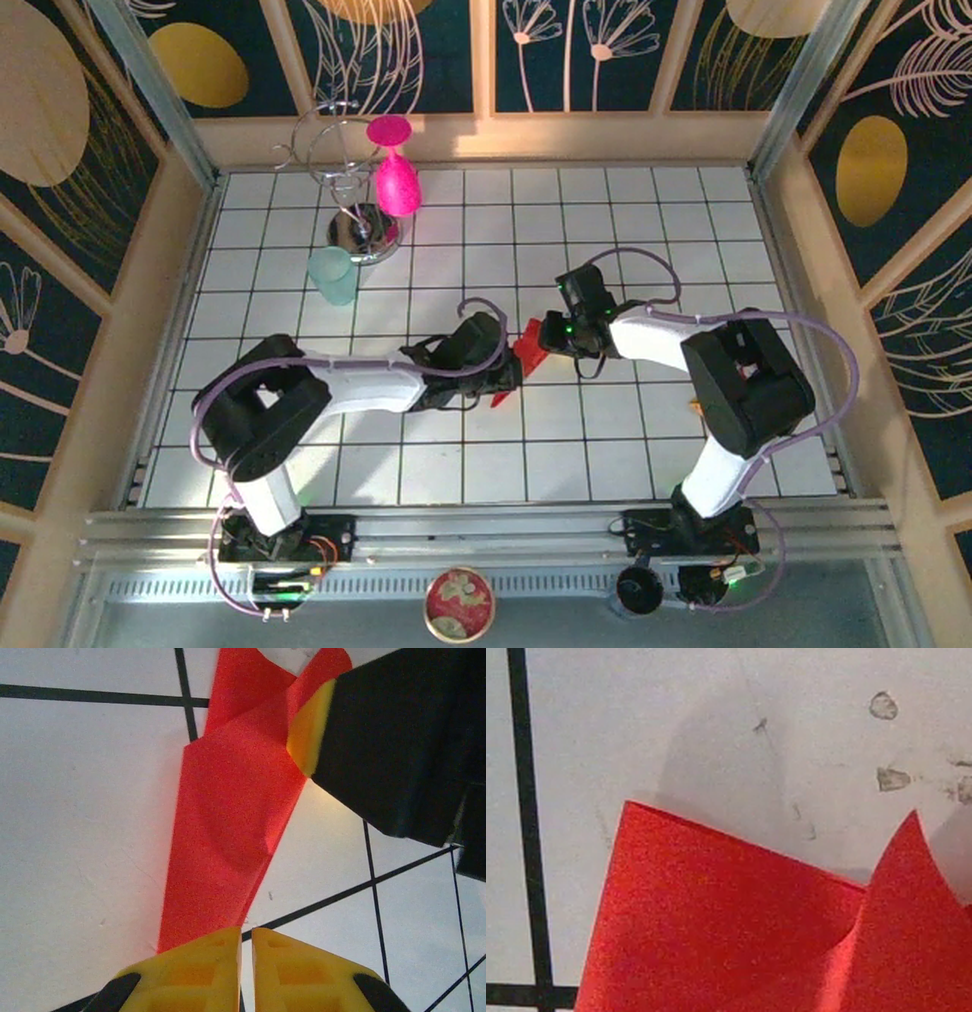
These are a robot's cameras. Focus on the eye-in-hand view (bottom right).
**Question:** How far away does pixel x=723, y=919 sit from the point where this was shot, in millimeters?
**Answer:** 99mm.

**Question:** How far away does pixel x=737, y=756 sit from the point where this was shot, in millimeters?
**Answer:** 100mm.

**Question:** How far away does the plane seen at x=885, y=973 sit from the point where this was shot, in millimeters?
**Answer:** 77mm.

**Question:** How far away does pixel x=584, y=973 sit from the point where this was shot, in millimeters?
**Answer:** 113mm.

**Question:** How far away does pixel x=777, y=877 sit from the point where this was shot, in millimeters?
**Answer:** 95mm.

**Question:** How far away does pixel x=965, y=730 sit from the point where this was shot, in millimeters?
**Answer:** 83mm.

